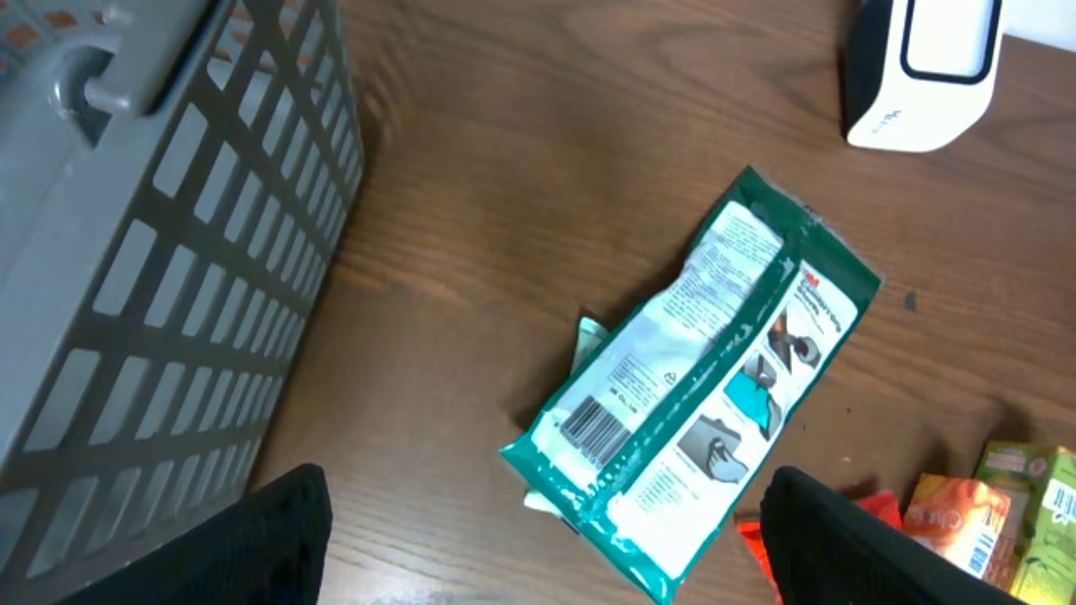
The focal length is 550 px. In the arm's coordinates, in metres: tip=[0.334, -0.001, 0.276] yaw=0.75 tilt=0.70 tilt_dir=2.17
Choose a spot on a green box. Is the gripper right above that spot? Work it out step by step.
Green box: at (1026, 469)
Going straight down, the gripper lands at: (486, 447)
Offset right in the image ≈ 0.367 m
Offset up in the image ≈ -0.011 m
Image right, in the arm's axes = (cos(yaw), sin(yaw)) = (cos(0.75), sin(0.75)) = (0.732, 0.682)
Image up, in the arm's axes = (-sin(yaw), cos(yaw)) = (-0.682, 0.732)
Move = offset right * image right + offset up * image up = 0.367 * (0.732, 0.682) + (-0.011) * (-0.682, 0.732) = (0.276, 0.242) m
Target = tip + move = (0.334, -0.001) + (0.276, 0.242) = (0.610, 0.241) m
Length of the move = sqrt(0.276^2 + 0.242^2) = 0.367 m
Lined up (within 0.02 m)? 0.367 >= 0.02, so no
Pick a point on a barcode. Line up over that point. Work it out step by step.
Barcode: at (592, 429)
Going straight down, the gripper lands at: (486, 447)
Offset right in the image ≈ 0.064 m
Offset up in the image ≈ 0.013 m
Image right, in the arm's axes = (cos(yaw), sin(yaw)) = (cos(0.75), sin(0.75)) = (0.732, 0.682)
Image up, in the arm's axes = (-sin(yaw), cos(yaw)) = (-0.682, 0.732)
Move = offset right * image right + offset up * image up = 0.064 * (0.732, 0.682) + 0.013 * (-0.682, 0.732) = (0.038, 0.053) m
Target = tip + move = (0.334, -0.001) + (0.038, 0.053) = (0.372, 0.052) m
Length of the move = sqrt(0.038^2 + 0.053^2) = 0.065 m
Lined up to begin with (within 0.02 m)? 0.065 >= 0.02, so no
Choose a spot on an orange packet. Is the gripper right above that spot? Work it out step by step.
Orange packet: at (959, 510)
Going straight down, the gripper lands at: (486, 447)
Offset right in the image ≈ 0.306 m
Offset up in the image ≈ -0.037 m
Image right, in the arm's axes = (cos(yaw), sin(yaw)) = (cos(0.75), sin(0.75)) = (0.732, 0.682)
Image up, in the arm's axes = (-sin(yaw), cos(yaw)) = (-0.682, 0.732)
Move = offset right * image right + offset up * image up = 0.306 * (0.732, 0.682) + (-0.037) * (-0.682, 0.732) = (0.249, 0.182) m
Target = tip + move = (0.334, -0.001) + (0.249, 0.182) = (0.583, 0.181) m
Length of the move = sqrt(0.249^2 + 0.182^2) = 0.308 m
Lined up (within 0.02 m)? 0.308 >= 0.02, so no
